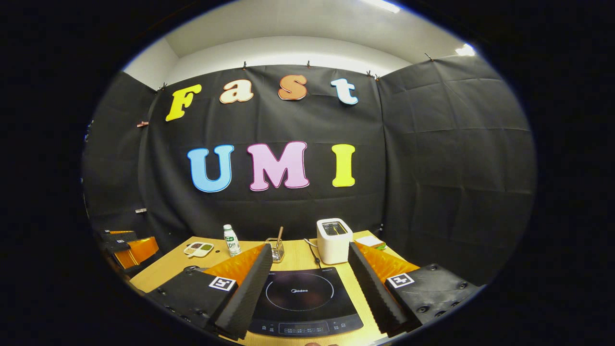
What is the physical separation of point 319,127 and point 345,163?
0.321 meters

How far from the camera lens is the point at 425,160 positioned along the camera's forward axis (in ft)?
2.560

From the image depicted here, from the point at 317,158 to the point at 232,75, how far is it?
0.958 m

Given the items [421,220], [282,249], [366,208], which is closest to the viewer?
[282,249]

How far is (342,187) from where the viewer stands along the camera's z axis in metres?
1.005

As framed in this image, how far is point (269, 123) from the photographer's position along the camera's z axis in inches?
34.58

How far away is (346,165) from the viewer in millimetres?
1005

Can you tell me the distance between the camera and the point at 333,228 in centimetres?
65.1

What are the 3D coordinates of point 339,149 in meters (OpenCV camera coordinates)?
(0.209, -0.208, 0.990)

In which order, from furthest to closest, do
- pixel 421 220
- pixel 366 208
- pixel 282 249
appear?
pixel 366 208 → pixel 421 220 → pixel 282 249

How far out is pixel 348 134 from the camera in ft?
3.305

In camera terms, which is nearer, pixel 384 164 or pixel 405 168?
pixel 405 168

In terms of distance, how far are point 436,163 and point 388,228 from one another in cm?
66.6

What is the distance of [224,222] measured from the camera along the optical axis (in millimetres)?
836

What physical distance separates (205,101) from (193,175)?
566 mm

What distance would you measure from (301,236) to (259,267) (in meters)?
0.935

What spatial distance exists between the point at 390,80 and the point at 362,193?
1.162 meters

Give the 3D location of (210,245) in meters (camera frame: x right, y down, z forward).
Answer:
(-0.554, 0.438, 0.657)

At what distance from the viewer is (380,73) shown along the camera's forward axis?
1154 millimetres

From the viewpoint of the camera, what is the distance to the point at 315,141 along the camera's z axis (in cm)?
95.3

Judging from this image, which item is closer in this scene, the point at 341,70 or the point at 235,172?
the point at 235,172

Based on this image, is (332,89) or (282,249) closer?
(282,249)

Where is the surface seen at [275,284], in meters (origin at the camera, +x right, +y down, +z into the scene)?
(-0.109, 0.398, 0.376)
